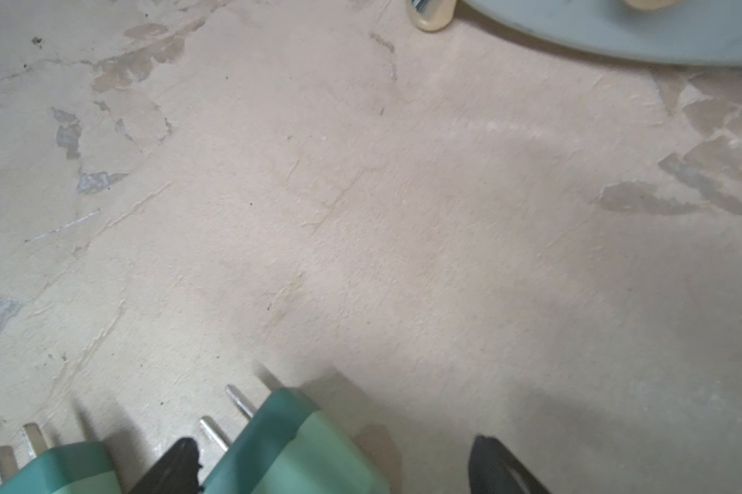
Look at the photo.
**Find the gripper displacement, left-right and up-down in the camera view, that aligns it with the green plug seen at (294, 488). Report lengths in m.**
left 0.012 m, down 0.010 m

